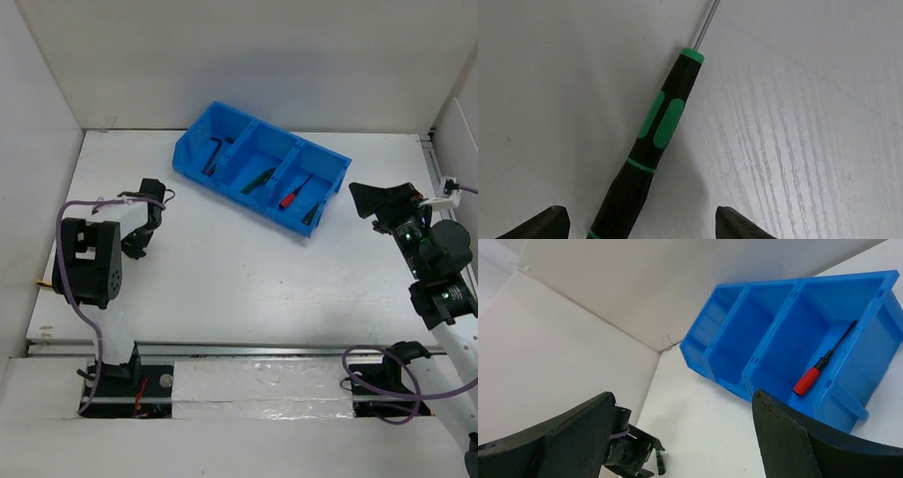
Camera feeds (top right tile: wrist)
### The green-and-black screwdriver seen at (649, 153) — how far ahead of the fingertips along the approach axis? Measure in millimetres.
20

